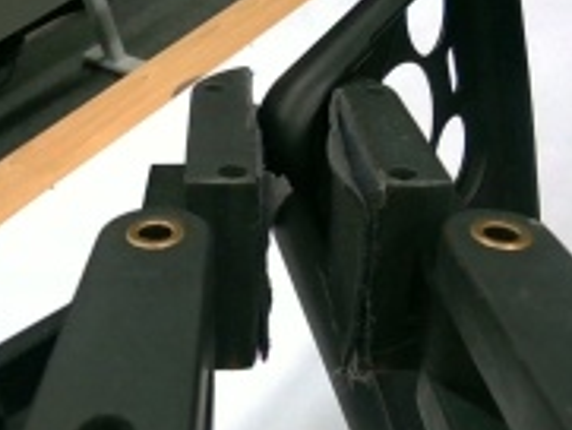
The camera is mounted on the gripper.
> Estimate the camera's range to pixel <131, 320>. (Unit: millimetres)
63
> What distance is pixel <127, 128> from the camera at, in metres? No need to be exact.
0.51
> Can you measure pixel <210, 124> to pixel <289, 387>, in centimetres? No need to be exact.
22
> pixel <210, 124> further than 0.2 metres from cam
no
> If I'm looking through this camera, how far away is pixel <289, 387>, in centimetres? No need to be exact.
30
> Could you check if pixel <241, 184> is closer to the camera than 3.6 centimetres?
no
